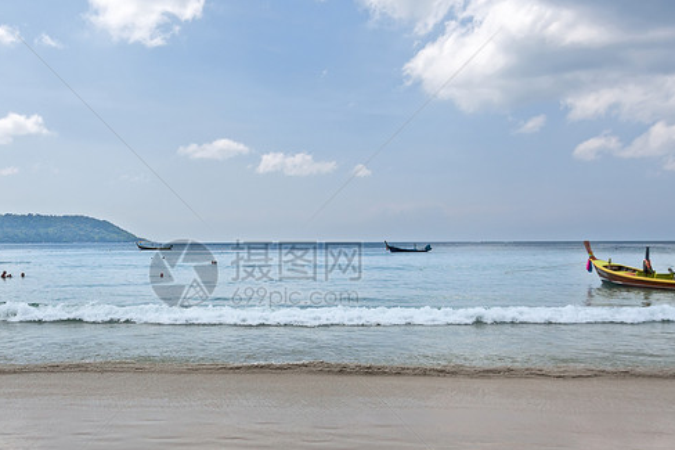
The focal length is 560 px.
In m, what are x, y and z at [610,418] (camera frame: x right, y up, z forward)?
(3.57, -2.63, 7.83)

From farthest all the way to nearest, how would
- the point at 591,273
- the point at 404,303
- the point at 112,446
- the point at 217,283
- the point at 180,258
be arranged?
the point at 180,258 > the point at 591,273 > the point at 217,283 > the point at 404,303 > the point at 112,446

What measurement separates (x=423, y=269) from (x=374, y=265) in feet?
27.7

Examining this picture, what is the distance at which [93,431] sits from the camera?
249 inches

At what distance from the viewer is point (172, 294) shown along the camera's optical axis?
92.9ft

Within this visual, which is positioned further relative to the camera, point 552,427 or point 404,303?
point 404,303

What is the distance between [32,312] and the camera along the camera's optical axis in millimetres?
16615

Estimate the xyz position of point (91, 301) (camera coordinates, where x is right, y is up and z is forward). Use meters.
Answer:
(-11.55, -3.58, 24.44)

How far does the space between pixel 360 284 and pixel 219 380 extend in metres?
24.9

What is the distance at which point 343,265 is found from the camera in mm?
55976

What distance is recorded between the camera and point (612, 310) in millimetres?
18459

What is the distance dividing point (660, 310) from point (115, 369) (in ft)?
54.5

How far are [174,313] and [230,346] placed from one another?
486cm

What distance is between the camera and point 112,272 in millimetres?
45137

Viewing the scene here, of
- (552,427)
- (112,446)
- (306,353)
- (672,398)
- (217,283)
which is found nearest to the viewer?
(112,446)

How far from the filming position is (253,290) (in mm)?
28838

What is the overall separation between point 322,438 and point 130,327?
10497mm

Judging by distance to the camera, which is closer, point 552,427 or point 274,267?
point 552,427

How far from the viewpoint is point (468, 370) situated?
35.0ft

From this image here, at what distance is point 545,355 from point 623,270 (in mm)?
22799

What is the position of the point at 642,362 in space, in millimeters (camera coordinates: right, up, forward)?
(5955, -2801, 11889)

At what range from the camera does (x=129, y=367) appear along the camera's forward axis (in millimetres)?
10142

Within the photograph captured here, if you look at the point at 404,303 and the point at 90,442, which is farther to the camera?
the point at 404,303
